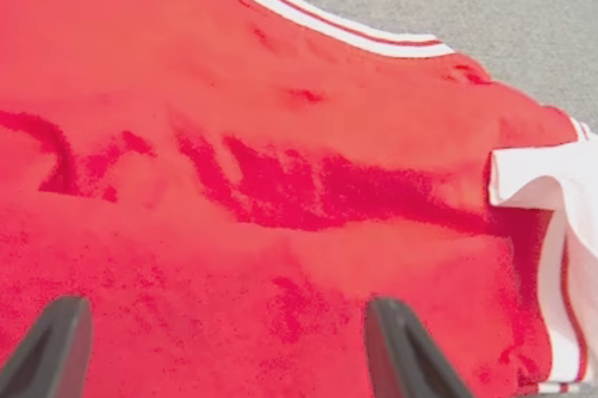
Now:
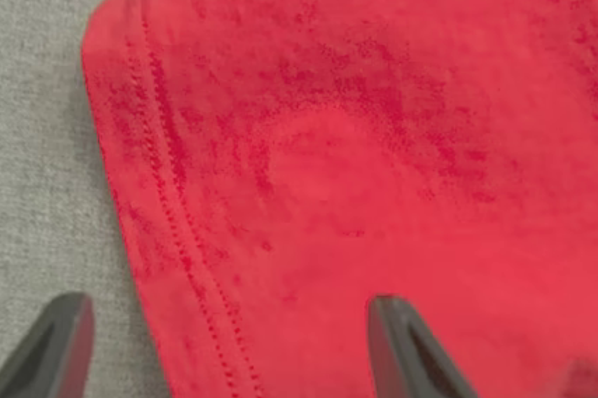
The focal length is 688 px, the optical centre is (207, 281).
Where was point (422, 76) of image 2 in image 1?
out of view
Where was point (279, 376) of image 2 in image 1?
out of view
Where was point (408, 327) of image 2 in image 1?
on the gripper
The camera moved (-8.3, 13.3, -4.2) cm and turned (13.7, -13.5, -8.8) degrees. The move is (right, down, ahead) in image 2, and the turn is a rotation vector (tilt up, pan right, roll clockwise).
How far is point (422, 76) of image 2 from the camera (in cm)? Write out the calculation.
Same point in image 1: out of view, so can't triangulate
Depth by eye ~ 18.3 cm
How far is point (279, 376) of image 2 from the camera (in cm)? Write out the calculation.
Same point in image 1: out of view, so can't triangulate
Depth by eye ~ 14.5 cm
